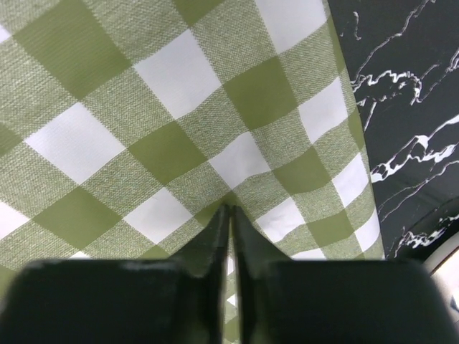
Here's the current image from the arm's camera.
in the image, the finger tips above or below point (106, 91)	below
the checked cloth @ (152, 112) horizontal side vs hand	left
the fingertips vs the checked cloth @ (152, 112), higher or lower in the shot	lower
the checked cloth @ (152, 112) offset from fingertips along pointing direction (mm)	6
